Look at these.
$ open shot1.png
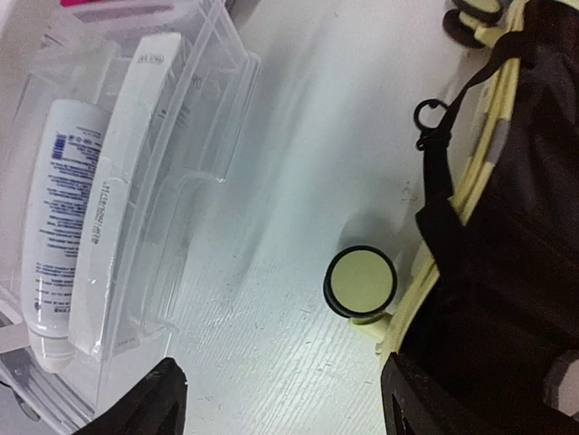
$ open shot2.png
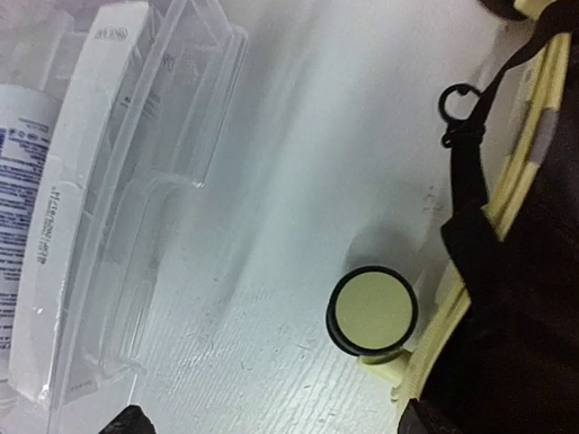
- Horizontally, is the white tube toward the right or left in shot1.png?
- left
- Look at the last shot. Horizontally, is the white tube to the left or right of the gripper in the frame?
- left
